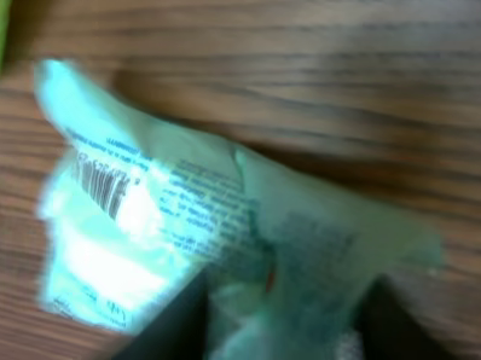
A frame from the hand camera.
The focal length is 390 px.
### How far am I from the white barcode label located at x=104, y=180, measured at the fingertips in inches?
The gap is 2 inches.

